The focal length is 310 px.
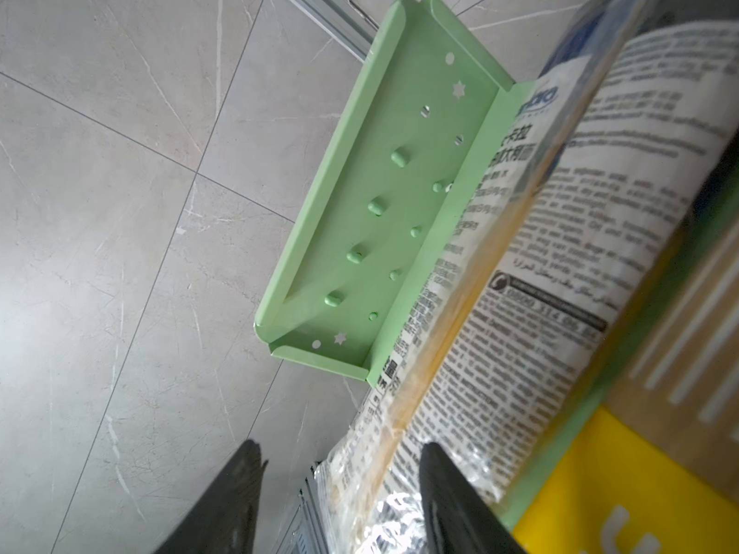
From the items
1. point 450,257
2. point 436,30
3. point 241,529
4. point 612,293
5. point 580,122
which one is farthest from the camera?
point 436,30

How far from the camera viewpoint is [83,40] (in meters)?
0.360

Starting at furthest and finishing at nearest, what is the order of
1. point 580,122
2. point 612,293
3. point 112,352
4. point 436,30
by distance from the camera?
point 112,352 → point 436,30 → point 580,122 → point 612,293

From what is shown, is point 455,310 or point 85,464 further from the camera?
point 85,464

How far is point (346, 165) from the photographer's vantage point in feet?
0.588

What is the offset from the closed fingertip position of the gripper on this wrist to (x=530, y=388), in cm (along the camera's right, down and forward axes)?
(5.7, -1.8, 0.7)

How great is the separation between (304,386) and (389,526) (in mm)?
555

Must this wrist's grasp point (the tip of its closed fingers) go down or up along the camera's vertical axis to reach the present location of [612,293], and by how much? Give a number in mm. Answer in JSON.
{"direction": "up", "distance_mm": 46}

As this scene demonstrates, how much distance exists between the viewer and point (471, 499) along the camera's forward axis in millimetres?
72

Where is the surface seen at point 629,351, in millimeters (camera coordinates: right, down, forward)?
(75, 20, 98)

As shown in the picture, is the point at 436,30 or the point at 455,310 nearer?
the point at 455,310

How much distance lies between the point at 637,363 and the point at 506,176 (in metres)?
0.079

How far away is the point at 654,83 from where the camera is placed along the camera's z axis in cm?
10.2

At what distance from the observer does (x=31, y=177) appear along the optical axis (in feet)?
1.207

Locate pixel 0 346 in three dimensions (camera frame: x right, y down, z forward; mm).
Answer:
(-521, 91, 393)

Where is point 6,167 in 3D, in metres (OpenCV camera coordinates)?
(-0.462, -0.130, 0.355)

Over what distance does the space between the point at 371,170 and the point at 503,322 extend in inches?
4.52

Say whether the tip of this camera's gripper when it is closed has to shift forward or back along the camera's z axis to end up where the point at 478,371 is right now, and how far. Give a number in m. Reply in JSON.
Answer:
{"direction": "forward", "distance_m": 0.019}

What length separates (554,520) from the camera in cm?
9.8

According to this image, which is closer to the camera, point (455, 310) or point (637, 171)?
point (637, 171)

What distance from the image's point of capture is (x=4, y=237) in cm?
36.8

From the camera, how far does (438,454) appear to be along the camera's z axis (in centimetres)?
8.8

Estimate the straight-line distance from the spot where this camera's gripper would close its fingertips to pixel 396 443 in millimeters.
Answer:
46

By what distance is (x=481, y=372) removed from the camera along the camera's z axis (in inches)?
4.45

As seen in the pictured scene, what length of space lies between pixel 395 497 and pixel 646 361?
9.4 centimetres

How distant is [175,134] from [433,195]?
41.7 cm

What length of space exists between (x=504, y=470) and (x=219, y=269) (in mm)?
507
